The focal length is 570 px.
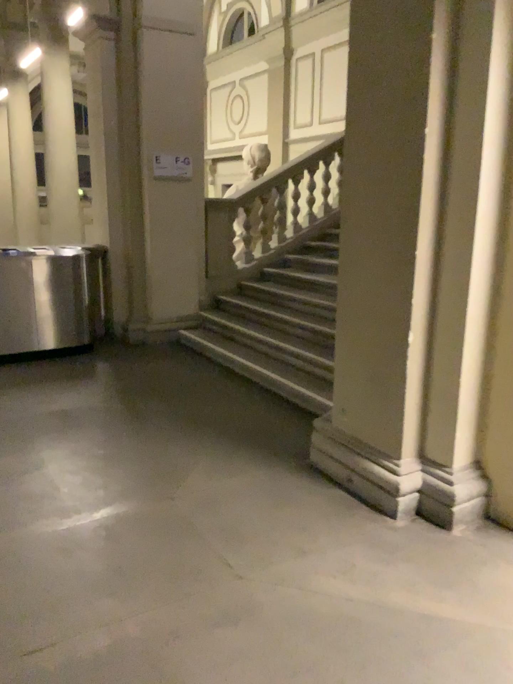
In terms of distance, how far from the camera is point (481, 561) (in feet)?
7.93

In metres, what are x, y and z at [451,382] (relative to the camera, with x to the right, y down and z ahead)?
(0.93, 0.23, 2.70)

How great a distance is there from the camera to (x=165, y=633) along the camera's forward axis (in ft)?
6.51

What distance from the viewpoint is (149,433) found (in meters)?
3.72

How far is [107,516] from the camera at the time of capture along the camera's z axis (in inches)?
107

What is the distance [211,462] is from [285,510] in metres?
0.67

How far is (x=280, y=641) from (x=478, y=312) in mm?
1601

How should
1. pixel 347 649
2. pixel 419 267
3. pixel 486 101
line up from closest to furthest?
pixel 347 649, pixel 486 101, pixel 419 267

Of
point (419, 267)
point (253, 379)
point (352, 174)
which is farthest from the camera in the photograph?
point (253, 379)

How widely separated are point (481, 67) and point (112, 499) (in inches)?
102

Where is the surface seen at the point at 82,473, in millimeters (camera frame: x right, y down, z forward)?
(-954, 765, 3156)

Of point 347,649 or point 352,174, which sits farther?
point 352,174

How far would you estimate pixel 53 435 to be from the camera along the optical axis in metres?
3.64

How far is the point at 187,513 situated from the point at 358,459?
2.98ft

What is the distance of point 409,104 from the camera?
2.52m

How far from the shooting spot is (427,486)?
8.89ft

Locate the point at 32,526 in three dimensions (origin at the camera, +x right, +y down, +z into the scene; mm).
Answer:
(-1030, 885, 2633)

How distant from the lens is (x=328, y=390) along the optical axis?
4.23m

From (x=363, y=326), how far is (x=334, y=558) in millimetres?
1146

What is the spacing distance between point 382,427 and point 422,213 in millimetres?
1073

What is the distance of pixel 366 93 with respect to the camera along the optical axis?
274 centimetres

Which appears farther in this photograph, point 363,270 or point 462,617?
point 363,270
